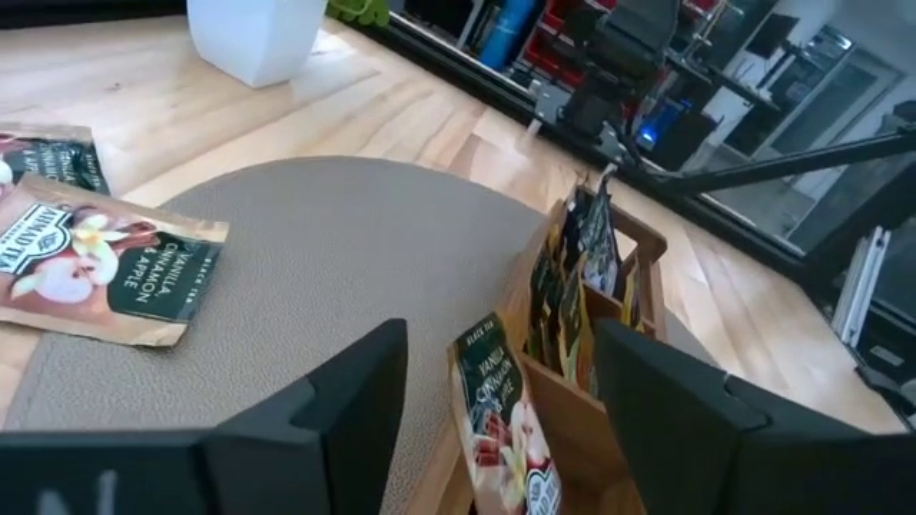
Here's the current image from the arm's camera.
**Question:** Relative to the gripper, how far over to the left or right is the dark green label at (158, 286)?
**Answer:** It comes to 12.4 cm left.

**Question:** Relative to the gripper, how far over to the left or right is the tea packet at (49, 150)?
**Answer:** It comes to 19.1 cm left.

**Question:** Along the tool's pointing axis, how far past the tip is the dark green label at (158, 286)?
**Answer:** About 6.2 cm, forward only.

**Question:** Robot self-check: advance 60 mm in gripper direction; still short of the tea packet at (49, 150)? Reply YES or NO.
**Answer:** YES

